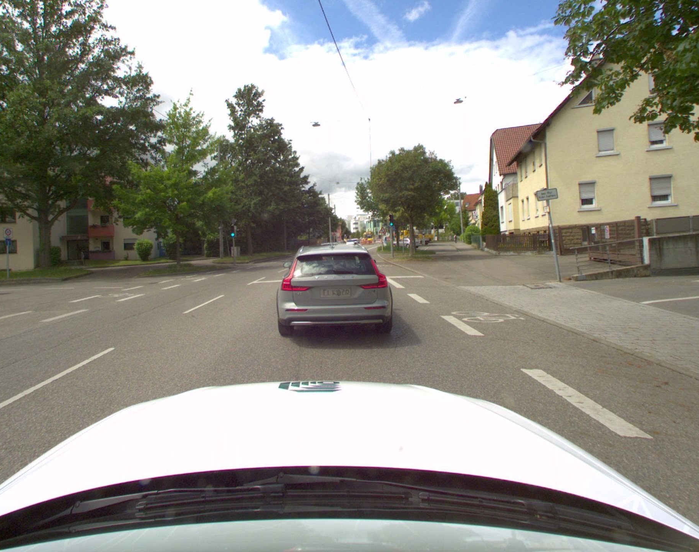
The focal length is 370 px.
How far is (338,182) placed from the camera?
1945 inches

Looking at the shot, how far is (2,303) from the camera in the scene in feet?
37.4

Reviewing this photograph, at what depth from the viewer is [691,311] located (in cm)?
799

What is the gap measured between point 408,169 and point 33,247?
1299 inches

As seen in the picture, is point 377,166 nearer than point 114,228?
Yes

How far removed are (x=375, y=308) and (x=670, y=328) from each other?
16.5 ft

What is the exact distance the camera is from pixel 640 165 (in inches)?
887

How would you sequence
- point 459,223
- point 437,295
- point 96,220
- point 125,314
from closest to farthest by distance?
point 125,314 → point 437,295 → point 96,220 → point 459,223

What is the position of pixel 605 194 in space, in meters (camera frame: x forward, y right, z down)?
(23.03, 14.47, -4.71)

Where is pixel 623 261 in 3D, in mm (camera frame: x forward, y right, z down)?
(16397, 10781, -666)

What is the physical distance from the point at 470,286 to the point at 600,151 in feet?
55.4

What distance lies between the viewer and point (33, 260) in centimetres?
3020

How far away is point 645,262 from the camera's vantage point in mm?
13746

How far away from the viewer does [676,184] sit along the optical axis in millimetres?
22207

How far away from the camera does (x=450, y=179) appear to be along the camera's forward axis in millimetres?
23648

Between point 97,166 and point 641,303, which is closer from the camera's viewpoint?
point 641,303

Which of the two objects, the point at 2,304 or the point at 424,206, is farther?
the point at 424,206

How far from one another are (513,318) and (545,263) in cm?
1210

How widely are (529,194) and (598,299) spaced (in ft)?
74.7

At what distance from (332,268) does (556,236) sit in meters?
20.8

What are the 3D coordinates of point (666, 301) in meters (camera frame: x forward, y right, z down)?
(8.89, 6.61, 0.48)

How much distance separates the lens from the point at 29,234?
29.8 meters

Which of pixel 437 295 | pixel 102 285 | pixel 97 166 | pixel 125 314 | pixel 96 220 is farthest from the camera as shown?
pixel 96 220
